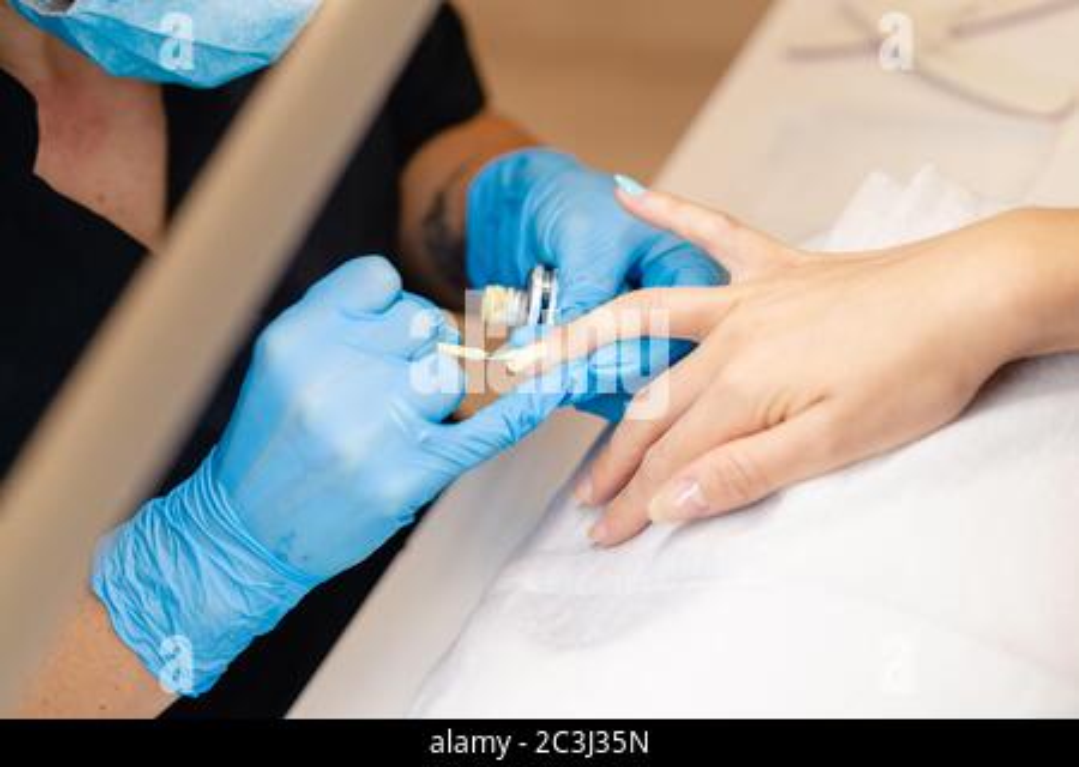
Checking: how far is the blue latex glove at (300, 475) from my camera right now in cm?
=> 64.8
